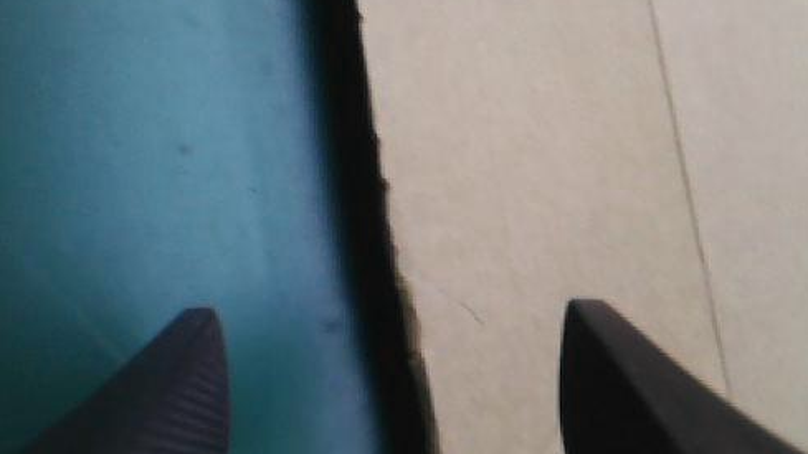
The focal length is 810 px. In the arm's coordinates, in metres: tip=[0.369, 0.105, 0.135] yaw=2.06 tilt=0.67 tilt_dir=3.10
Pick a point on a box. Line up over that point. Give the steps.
Box: pixel (560, 42)
Going straight down, the gripper lands at: (282, 350)
Gap right in the image ~ 0.079 m
Gap up in the image ~ 0.079 m
Image right, in the arm's axes = (cos(yaw), sin(yaw)) = (cos(2.06), sin(2.06)) = (-0.470, 0.883)
Image up, in the arm's axes = (-sin(yaw), cos(yaw)) = (-0.883, -0.470)
Move = gap right * image right + gap up * image up = 0.079 * (-0.470, 0.883) + 0.079 * (-0.883, -0.470) = (-0.107, 0.033) m
Goal = tip + move = (0.369, 0.105) + (-0.107, 0.033) = (0.262, 0.138) m
Distance to move = sqrt((-0.107)**2 + 0.033**2) = 0.112 m
Already lined up (within 0.02 m)? 0.112 >= 0.02, so no
